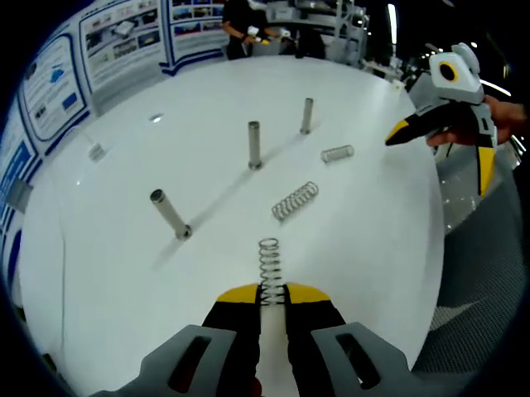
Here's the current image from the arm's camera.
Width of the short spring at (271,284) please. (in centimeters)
1.6 centimeters
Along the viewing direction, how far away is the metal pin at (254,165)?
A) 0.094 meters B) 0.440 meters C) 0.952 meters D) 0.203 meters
D
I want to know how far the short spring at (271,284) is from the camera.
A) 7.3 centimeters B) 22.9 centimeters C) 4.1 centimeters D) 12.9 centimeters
D
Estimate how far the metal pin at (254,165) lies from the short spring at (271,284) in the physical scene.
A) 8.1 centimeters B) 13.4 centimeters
B
